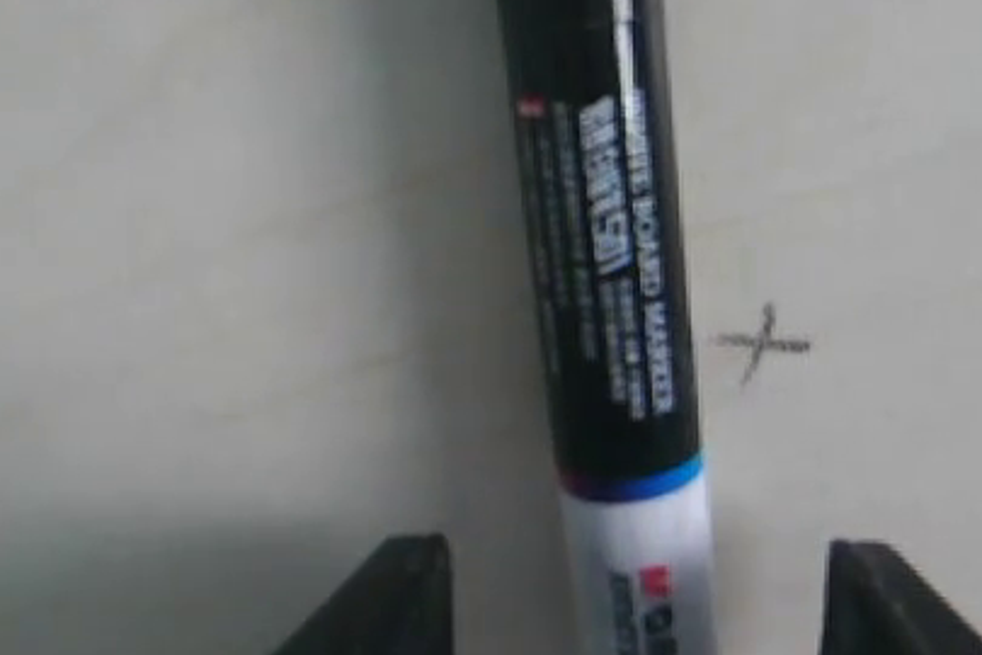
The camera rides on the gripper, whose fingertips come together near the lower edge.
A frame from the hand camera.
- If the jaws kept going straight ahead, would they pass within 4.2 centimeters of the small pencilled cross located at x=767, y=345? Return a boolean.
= True
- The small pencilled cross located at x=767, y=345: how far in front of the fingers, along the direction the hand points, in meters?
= 0.015
